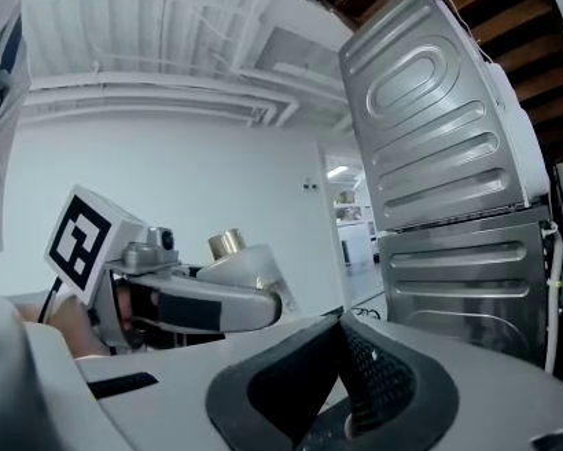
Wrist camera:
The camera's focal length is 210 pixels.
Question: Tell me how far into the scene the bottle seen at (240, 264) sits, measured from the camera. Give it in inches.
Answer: Looks like 6.3 in.

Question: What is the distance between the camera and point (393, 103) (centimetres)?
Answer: 52.8 cm, roughly.

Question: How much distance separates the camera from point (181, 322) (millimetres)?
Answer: 135 mm.

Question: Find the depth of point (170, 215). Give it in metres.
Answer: Roughly 1.726 m.

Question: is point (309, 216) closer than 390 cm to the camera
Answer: yes

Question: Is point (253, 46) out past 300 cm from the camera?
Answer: no

